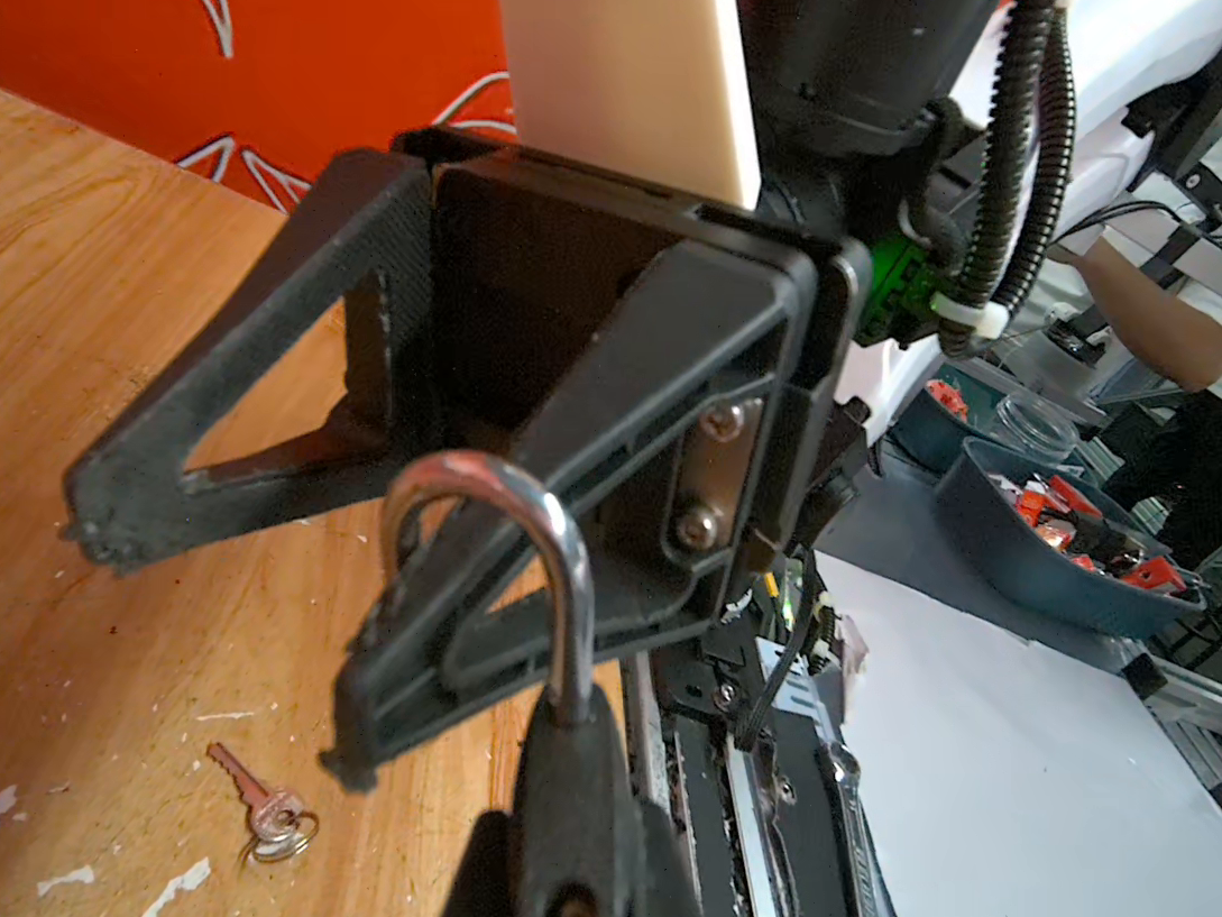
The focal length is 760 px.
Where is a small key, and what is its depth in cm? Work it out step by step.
Pixel: (278, 813)
Edge pixels: (209, 745), (296, 838)
Apparent size = √((296 - 209)² + (838 - 745)²) = 127 px
True size ≈ 4.6 cm
Depth = focal length · true size / apparent size = 760 · 4.6 / 127 = 27.5 cm
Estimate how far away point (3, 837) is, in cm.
23.4
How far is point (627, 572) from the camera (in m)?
0.132
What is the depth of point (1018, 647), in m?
0.610
